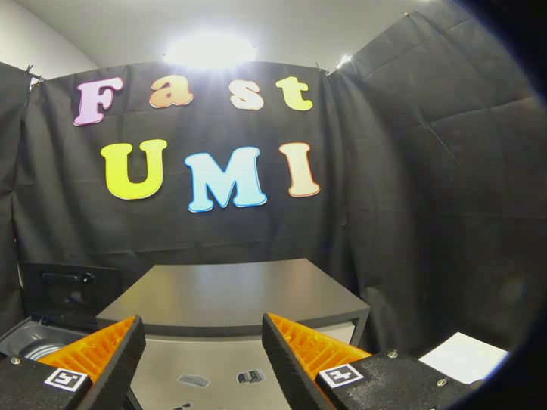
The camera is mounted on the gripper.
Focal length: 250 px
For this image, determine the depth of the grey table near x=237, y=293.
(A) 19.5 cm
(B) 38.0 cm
(B) 38.0 cm
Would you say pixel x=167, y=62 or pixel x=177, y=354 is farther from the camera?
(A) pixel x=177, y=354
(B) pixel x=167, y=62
(B) pixel x=167, y=62
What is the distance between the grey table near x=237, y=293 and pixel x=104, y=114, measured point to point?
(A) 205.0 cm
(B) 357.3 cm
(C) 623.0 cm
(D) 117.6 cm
(D) 117.6 cm
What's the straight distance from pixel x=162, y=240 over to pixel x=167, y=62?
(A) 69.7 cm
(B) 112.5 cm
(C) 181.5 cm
(B) 112.5 cm
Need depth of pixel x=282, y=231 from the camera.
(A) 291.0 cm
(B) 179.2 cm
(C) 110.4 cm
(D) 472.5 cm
(C) 110.4 cm
